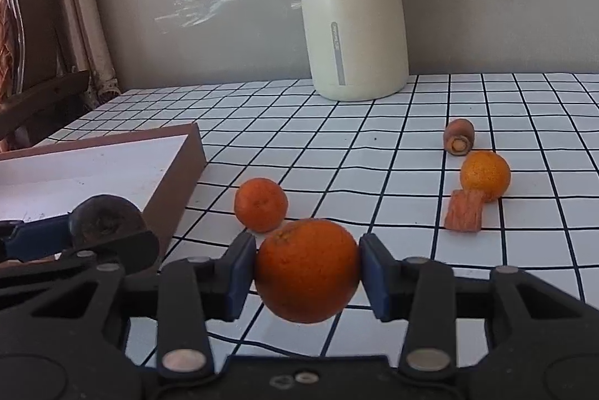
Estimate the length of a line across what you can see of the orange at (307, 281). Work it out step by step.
Real span ≈ 3.3 cm
Edges: (307, 219), (307, 323)
Span in the image = 323 - 219 = 104 px
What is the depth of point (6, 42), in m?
0.65
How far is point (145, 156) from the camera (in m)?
0.42
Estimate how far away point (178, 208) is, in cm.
33.4
